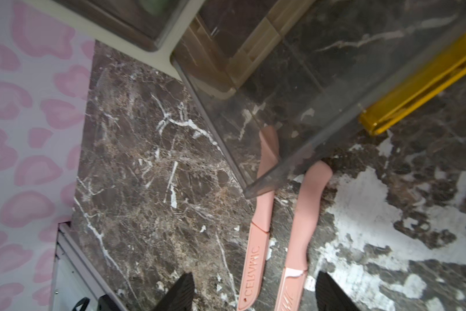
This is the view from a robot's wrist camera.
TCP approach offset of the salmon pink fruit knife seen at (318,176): 7.4 cm
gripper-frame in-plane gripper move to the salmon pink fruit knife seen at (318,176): 5.0 cm to the right and 1.8 cm up
